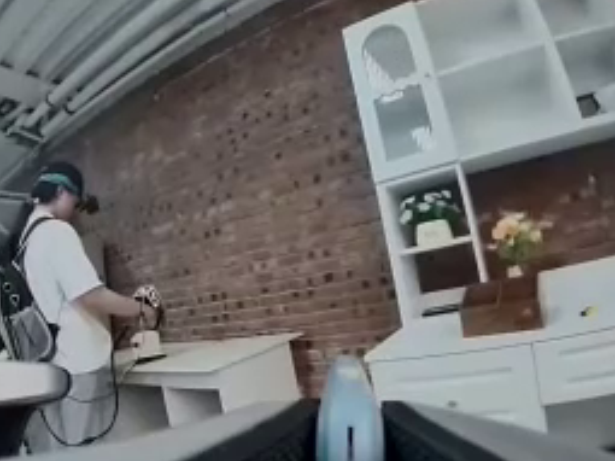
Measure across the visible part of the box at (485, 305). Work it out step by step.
Actual span ≈ 18.1 cm
Edge pixels: (459, 309), (536, 300)
Apparent span = sqrt((536 - 459)^2 + (309 - 300)^2) = 78 px
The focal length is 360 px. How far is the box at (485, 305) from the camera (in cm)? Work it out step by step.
Distance = focal length * actual span / apparent span = 360 * 18.1 / 78 = 83.5 cm
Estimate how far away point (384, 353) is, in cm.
88.7
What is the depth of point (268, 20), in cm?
195.0
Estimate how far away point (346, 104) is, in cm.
170.9
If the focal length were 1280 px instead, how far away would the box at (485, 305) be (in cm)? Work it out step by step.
Distance = focal length * actual span / apparent span = 1280 * 18.1 / 78 = 297.0 cm
